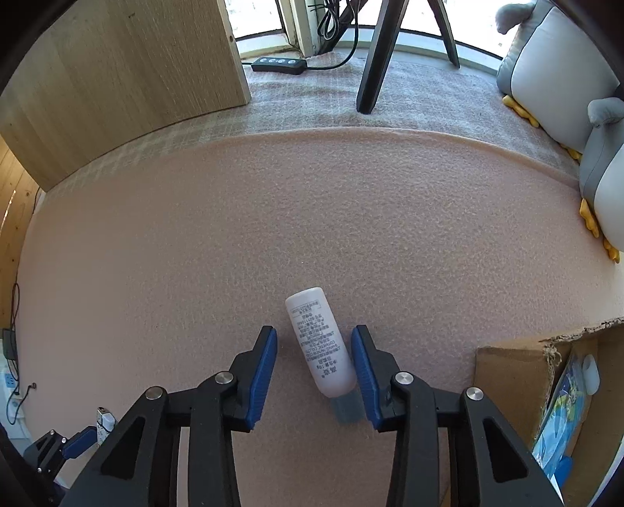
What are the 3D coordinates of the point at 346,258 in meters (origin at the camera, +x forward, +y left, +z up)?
(0.137, -0.019, 0.007)

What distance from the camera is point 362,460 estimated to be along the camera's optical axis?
0.346 ft

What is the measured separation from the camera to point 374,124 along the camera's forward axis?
0.162 metres

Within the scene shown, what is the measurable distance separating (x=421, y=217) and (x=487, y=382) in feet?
0.345

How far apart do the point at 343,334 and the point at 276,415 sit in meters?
0.061

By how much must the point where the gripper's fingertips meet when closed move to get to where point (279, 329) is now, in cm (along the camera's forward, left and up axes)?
(0.2, 2.0, 0.4)

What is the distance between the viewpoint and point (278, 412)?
4.68 inches

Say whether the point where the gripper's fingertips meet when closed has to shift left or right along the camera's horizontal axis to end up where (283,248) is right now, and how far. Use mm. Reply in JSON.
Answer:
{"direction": "left", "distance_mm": 19}

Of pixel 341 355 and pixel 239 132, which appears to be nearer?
pixel 341 355

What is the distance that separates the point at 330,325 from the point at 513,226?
5.87 inches

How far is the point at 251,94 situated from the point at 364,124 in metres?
0.126

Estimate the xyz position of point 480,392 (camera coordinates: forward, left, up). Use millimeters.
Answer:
(61, -59, -43)

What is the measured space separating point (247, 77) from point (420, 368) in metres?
0.321

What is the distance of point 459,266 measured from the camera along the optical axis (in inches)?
4.99

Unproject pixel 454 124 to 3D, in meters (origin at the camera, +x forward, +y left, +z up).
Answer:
(0.157, -0.125, 0.130)

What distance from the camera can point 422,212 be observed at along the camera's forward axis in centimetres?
13.8

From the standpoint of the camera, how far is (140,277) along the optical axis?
0.500ft

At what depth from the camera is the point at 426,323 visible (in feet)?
0.399

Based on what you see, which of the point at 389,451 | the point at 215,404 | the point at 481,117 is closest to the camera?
the point at 215,404

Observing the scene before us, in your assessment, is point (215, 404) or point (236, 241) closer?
point (215, 404)

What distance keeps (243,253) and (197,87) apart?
182 millimetres

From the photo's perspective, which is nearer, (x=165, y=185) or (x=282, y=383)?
(x=282, y=383)

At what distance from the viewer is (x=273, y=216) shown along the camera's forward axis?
0.149 meters

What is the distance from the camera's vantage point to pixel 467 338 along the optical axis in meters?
0.116

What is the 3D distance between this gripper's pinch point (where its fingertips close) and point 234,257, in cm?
6.9

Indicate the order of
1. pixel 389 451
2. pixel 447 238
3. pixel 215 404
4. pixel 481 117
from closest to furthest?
pixel 215 404 < pixel 389 451 < pixel 447 238 < pixel 481 117

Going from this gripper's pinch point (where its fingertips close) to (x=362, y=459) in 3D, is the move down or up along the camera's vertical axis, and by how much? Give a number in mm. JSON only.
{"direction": "down", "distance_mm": 72}
